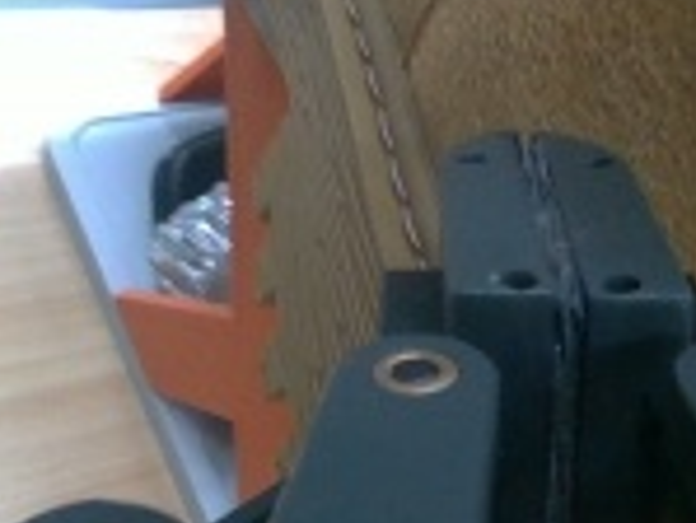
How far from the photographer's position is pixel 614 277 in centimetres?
8.5

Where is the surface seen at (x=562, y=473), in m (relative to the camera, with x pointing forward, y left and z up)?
(0.087, -0.019, -0.019)

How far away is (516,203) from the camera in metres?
0.100

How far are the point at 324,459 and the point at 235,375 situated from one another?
0.211 m

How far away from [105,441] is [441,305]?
26.1cm

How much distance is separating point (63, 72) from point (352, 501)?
375 mm

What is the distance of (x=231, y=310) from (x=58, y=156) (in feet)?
0.449

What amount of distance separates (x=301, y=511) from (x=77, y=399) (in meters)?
0.288

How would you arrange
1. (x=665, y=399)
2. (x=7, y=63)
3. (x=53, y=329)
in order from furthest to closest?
(x=7, y=63), (x=53, y=329), (x=665, y=399)

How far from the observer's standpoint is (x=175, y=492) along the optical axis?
1.085 ft

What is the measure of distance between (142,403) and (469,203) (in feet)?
0.856

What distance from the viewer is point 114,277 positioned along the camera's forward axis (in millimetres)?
352

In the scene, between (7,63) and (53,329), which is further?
(7,63)

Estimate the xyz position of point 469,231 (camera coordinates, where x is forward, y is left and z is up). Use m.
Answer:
(0.095, -0.012, 0.003)

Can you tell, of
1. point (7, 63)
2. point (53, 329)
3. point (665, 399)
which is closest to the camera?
point (665, 399)

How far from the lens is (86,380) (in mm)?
342

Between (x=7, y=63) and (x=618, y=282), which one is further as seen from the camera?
(x=7, y=63)

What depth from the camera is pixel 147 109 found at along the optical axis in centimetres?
41.2

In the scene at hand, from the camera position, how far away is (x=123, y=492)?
0.325 meters

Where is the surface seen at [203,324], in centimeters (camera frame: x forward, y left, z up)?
(28.9, 3.9, -1.7)

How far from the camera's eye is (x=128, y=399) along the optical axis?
1.124ft

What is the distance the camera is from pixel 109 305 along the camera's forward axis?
1.164ft
